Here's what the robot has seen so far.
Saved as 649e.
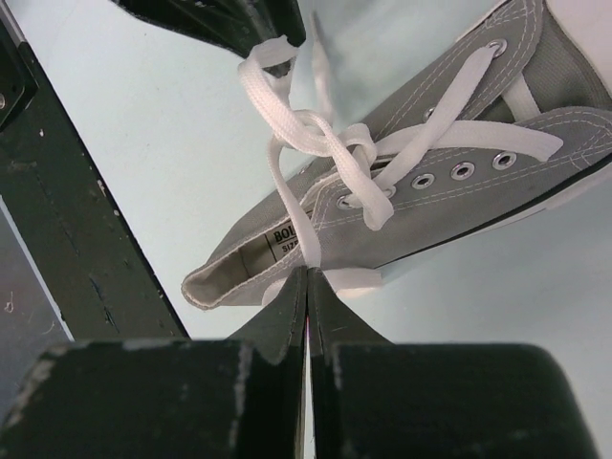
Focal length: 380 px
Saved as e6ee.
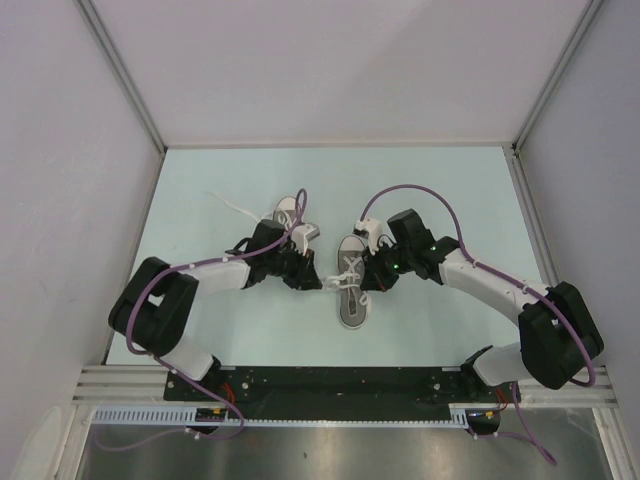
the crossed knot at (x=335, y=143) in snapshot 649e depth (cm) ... 14.0
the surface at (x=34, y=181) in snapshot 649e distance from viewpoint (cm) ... 33.8
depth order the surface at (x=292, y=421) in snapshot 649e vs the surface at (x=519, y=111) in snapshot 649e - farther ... surface at (x=519, y=111) in snapshot 649e
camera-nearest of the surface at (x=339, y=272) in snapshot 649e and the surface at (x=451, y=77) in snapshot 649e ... surface at (x=451, y=77) in snapshot 649e
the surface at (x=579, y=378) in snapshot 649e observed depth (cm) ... 19.3
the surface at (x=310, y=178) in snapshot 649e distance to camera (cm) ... 17.3
